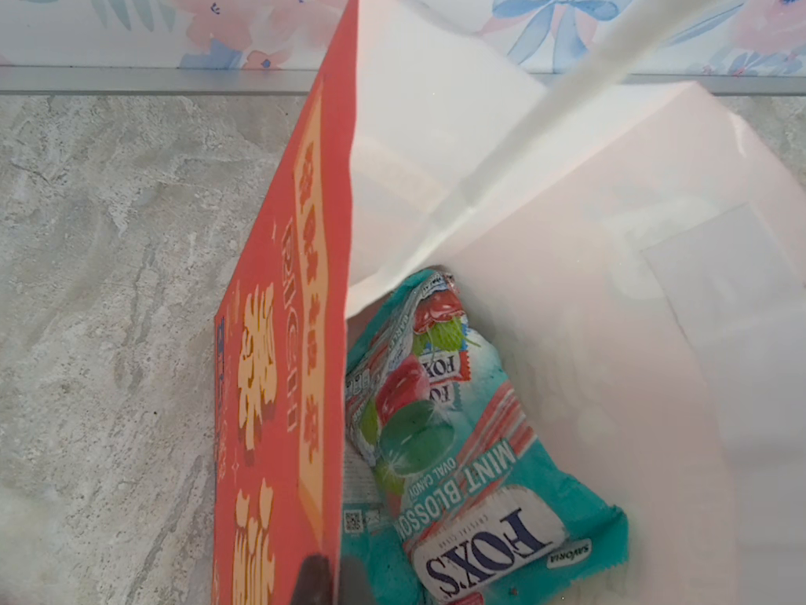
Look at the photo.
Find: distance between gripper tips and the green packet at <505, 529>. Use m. 0.164
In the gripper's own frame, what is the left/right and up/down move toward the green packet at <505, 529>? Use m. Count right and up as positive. (0.075, -0.107)
